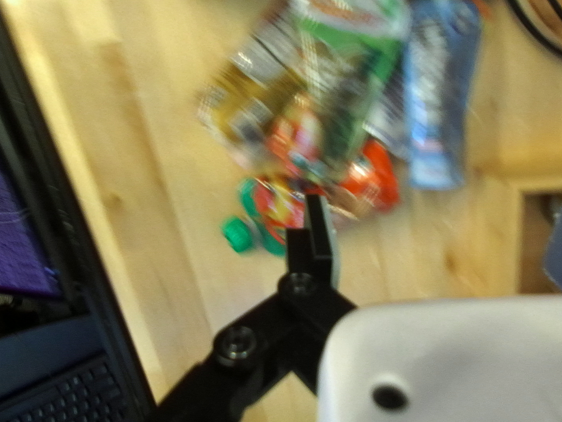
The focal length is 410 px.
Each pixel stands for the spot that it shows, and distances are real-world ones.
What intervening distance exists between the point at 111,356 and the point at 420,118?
0.338 meters

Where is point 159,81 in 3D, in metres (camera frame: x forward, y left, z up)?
(0.312, 0.094, 0.099)

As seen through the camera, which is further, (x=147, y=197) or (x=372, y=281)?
(x=372, y=281)

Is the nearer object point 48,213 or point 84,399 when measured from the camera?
point 48,213

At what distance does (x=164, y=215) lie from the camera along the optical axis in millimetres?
344

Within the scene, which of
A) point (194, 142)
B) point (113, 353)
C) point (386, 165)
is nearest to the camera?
point (386, 165)

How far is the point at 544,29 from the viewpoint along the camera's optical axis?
30.3 cm

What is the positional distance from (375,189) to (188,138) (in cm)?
15.2

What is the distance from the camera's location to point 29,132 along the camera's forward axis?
1.029 feet

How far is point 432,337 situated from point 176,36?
291mm

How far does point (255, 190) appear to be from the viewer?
332 millimetres

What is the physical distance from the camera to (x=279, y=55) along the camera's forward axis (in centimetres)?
29.8

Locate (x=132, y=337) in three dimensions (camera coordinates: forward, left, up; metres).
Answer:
(0.382, 0.139, -0.118)

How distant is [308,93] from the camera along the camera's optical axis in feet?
0.908

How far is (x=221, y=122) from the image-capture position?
0.291m

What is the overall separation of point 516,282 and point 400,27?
0.706 feet

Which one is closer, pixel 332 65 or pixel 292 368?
pixel 292 368

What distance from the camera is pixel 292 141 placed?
0.296m

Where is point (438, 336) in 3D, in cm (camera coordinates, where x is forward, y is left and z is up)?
(8.3, -3.2, -2.5)

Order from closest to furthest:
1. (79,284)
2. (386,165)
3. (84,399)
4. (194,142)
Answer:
1. (386,165)
2. (194,142)
3. (79,284)
4. (84,399)

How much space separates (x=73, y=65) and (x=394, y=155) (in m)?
0.260

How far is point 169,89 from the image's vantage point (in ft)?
1.030

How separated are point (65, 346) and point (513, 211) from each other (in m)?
0.600
